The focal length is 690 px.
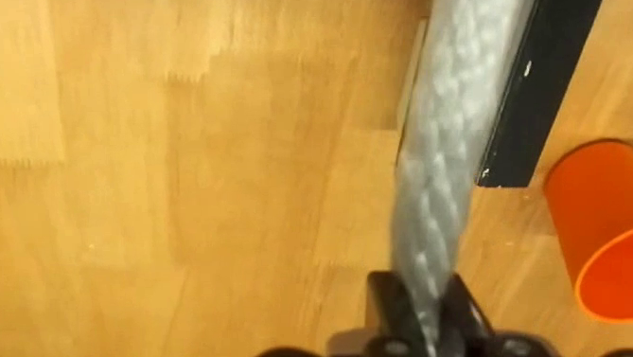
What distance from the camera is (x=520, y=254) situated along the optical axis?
47.0cm

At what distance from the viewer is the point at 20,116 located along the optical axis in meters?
0.370

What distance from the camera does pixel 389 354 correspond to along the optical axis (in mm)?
124

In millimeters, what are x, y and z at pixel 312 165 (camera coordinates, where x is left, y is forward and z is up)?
(2, 408, 7)

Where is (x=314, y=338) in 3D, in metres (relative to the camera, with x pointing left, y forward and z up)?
(0.002, 0.509, -0.119)

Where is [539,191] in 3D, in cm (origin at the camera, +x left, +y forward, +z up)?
(-13.8, 43.6, -0.9)

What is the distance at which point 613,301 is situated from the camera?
1.266 ft

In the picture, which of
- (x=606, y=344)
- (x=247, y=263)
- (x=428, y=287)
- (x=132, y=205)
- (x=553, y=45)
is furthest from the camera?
(x=606, y=344)

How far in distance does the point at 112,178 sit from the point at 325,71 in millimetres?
139

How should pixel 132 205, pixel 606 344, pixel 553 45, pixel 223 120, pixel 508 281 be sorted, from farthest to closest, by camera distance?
pixel 606 344 → pixel 508 281 → pixel 132 205 → pixel 223 120 → pixel 553 45

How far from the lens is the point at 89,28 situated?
0.344m

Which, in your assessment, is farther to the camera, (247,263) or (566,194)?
(247,263)

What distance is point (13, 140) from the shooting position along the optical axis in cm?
37.9

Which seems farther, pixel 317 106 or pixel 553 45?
pixel 317 106

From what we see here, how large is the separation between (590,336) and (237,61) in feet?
1.178

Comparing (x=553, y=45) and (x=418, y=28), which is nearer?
(x=553, y=45)

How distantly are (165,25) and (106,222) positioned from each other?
13.7cm

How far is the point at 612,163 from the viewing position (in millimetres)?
395

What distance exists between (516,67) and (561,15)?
0.027 metres

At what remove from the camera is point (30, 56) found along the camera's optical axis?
35.0 centimetres

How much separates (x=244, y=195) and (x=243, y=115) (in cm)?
5.7

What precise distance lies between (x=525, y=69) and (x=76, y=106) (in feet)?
0.743

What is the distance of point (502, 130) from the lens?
331mm
